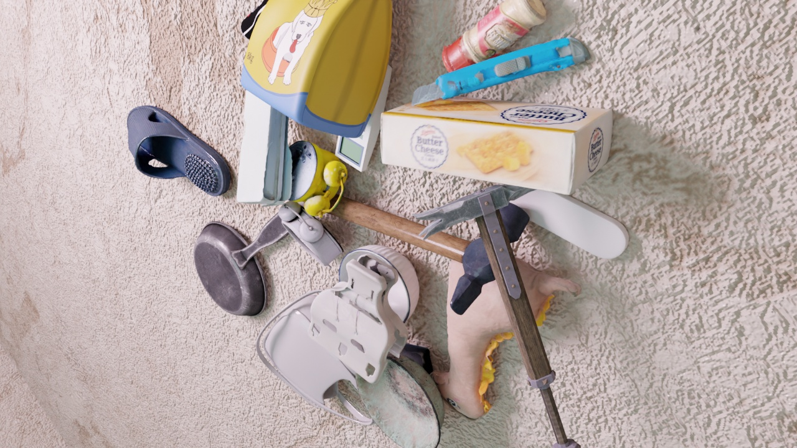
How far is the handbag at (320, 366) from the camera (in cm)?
89.0
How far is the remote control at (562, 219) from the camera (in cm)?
60.6
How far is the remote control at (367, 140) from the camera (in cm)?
71.0
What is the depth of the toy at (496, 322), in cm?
69.7
